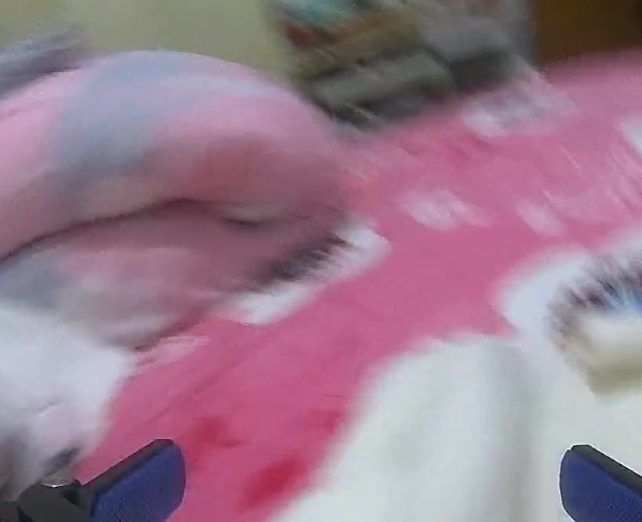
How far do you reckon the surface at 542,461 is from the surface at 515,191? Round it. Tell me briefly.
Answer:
Close to 45 cm.
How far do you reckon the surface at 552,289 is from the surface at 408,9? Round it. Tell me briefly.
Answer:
Close to 181 cm.
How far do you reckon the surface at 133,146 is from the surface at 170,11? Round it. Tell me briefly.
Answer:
Close to 153 cm.
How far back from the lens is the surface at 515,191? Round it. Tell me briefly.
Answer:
Roughly 68 cm from the viewpoint.
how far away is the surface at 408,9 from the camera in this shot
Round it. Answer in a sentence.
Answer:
I'd say 200 cm.
